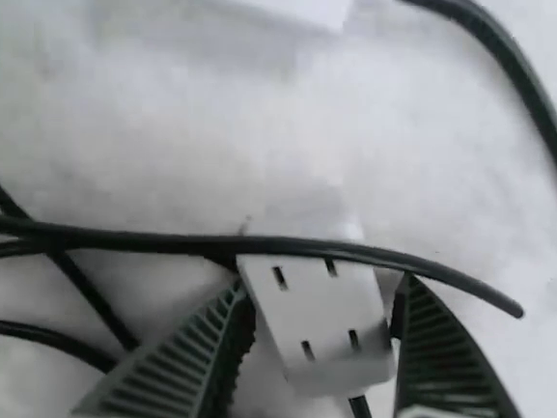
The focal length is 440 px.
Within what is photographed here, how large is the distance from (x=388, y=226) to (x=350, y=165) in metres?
0.021

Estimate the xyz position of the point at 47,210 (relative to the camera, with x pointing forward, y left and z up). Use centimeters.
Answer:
(12.1, 6.4, -0.1)

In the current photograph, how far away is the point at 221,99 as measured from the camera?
0.108m

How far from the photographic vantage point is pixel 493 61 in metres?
0.105

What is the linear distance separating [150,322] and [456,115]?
0.104m

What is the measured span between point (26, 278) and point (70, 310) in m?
0.015

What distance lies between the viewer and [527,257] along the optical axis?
4.97 inches

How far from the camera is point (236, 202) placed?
11.9cm

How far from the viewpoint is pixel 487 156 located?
0.115 m

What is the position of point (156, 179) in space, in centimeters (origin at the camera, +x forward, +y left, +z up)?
(11.6, 3.2, 0.8)

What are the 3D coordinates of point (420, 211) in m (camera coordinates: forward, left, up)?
(0.121, -0.039, -0.001)

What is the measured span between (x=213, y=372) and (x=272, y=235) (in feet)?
0.109

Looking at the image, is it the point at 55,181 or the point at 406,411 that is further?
the point at 55,181

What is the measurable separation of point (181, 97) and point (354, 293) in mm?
65

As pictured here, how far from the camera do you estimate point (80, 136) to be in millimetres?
112

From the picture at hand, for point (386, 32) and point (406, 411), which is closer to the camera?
point (406, 411)

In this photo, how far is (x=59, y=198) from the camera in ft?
0.391

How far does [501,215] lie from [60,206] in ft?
0.395

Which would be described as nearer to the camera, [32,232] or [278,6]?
[278,6]

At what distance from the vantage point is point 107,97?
0.108 metres

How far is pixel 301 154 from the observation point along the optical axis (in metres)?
0.114
